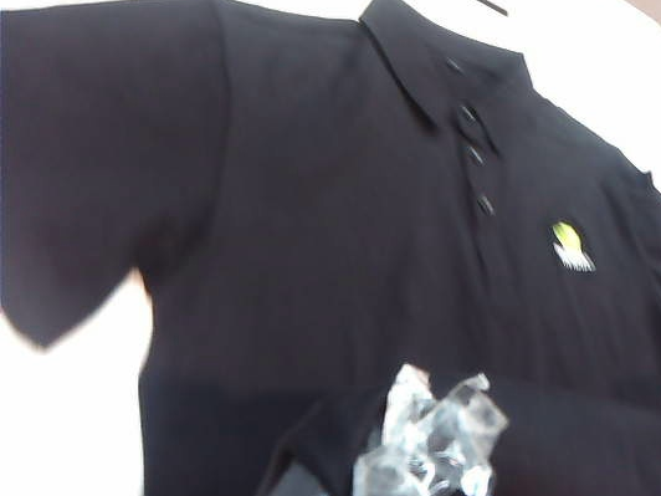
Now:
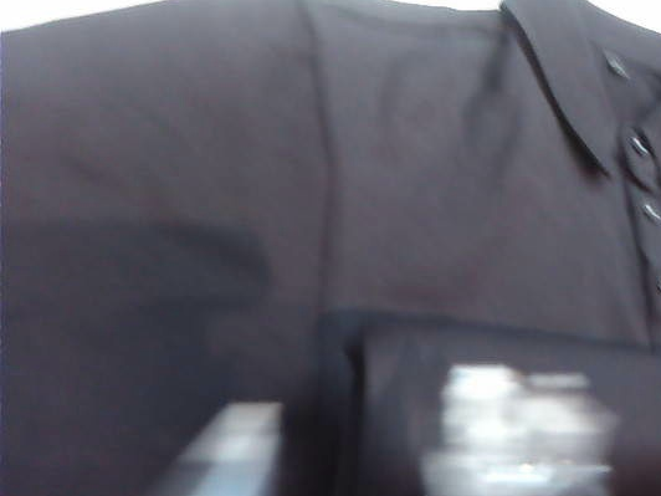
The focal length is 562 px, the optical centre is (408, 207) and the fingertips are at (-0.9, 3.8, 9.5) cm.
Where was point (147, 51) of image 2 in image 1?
[107, 32]
